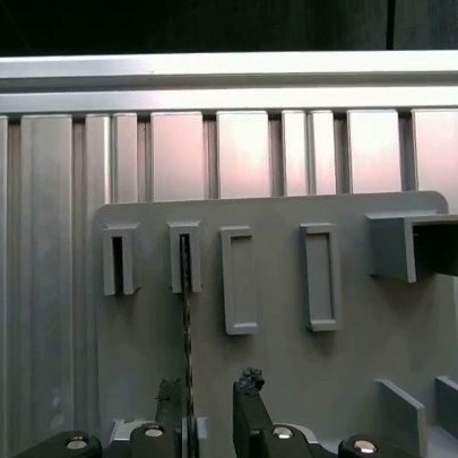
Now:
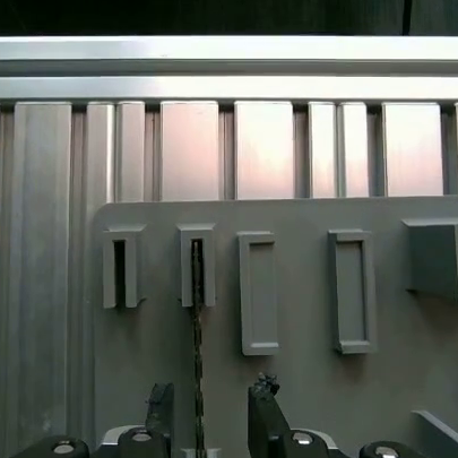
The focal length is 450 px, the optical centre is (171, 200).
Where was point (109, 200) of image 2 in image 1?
[107, 201]
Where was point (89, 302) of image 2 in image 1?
[91, 291]
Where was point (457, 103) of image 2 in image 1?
[413, 110]
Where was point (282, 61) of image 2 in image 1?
[257, 75]
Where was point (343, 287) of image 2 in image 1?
[313, 273]
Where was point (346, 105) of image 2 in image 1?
[315, 113]
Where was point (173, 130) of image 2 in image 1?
[163, 138]
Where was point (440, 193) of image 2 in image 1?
[398, 189]
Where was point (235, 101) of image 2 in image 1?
[217, 111]
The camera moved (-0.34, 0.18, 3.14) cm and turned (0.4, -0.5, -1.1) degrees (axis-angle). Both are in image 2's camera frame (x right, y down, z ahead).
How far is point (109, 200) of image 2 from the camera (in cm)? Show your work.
Match in image 1: (107, 201)
Lens distortion: small
With the camera's turn undone = (107, 201) rotated by (-0.4, 0.5, 1.1) degrees = (111, 203)
Shift in y = 203 - 200 = 3 px, too small to triangulate
Estimated depth: about 23.5 cm
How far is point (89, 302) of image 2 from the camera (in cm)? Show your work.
Match in image 1: (91, 291)
Lens distortion: small
With the camera's turn undone = (91, 291) rotated by (-0.4, 0.5, 1.1) degrees = (93, 293)
Shift in y = 293 - 302 = -9 px, too small to triangulate
Estimated depth: about 23.3 cm
